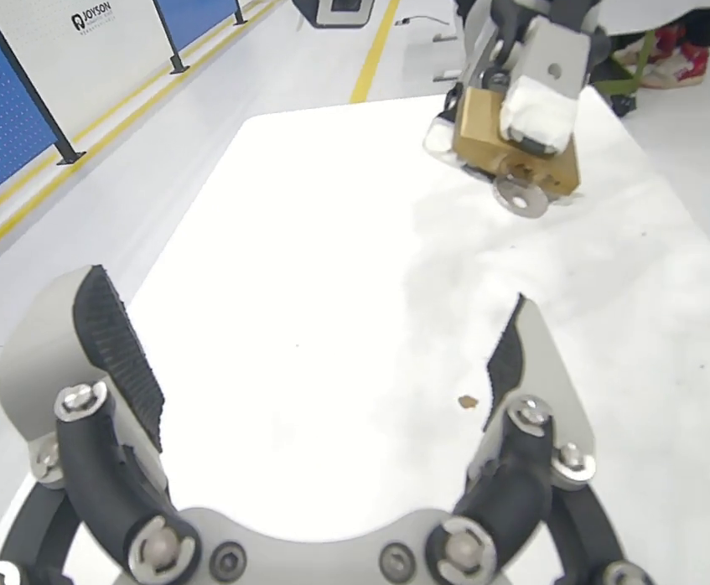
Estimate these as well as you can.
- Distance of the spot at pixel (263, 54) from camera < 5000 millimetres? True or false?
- true
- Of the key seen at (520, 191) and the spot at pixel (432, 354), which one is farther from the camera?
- the spot at pixel (432, 354)
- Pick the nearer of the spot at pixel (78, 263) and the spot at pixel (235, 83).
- the spot at pixel (78, 263)
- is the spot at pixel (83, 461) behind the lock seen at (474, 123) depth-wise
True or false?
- false
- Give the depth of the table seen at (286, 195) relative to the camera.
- 532 millimetres
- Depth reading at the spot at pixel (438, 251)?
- 428 millimetres
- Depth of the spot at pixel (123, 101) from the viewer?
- 2584 millimetres
